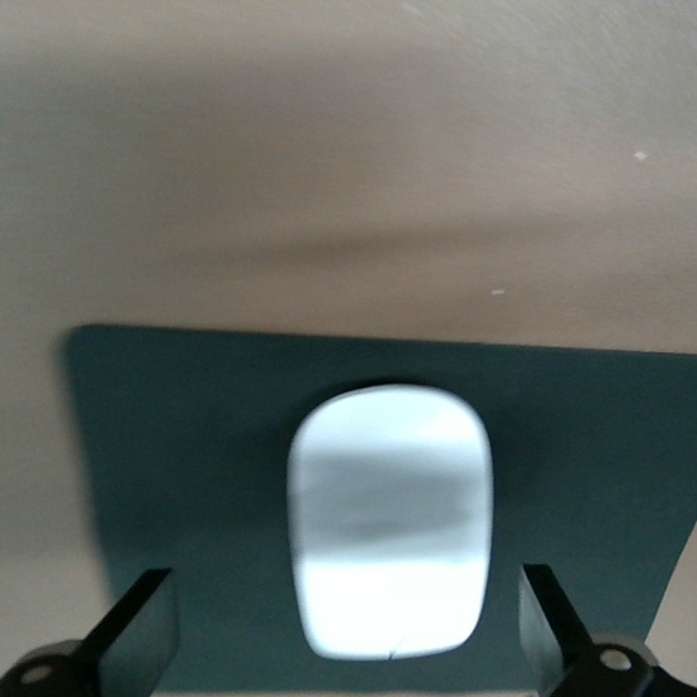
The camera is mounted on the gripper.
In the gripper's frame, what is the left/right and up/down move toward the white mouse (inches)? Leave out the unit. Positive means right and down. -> [+0.4, -0.5]
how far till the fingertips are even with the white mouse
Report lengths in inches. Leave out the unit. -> 0.5
